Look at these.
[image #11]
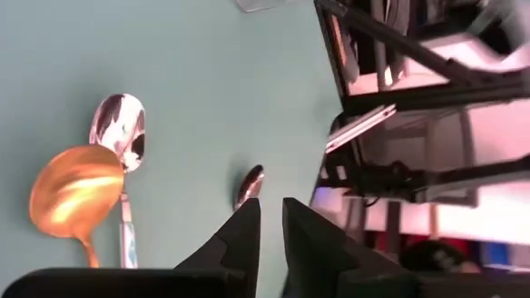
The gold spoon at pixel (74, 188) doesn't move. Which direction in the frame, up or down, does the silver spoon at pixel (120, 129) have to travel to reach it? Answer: down
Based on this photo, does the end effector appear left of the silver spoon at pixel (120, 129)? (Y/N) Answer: N
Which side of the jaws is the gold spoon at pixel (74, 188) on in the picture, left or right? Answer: left
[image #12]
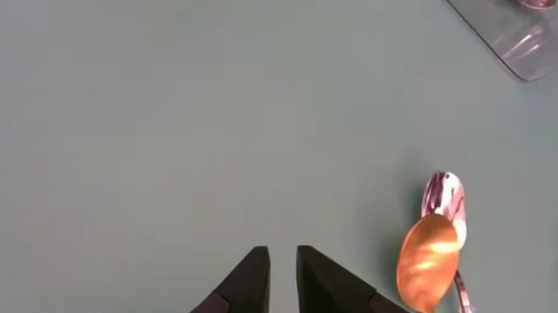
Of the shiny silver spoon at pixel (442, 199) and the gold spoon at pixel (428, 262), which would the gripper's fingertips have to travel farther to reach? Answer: shiny silver spoon
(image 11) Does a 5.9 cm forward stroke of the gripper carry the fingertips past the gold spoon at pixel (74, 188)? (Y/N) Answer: Y
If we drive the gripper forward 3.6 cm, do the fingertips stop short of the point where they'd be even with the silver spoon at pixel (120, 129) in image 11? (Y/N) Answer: Y
